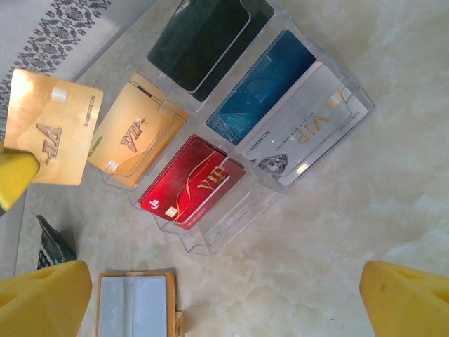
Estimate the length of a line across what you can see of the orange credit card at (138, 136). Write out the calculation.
True span ≈ 5.4 cm
Edge pixels: (108, 113), (160, 153)
Apparent span = √((160 - 108)² + (153 - 113)²) = 66 px
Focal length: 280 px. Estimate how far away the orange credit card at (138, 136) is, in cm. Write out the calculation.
Distance = focal length × true span / apparent span = 280 × 5.4 / 66 = 22.9 cm
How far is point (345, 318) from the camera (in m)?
0.190
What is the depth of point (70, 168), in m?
0.217
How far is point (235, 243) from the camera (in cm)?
26.1
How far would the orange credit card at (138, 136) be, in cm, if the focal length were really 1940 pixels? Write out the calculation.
Distance = focal length × true span / apparent span = 1940 × 5.4 / 66 = 158.7 cm
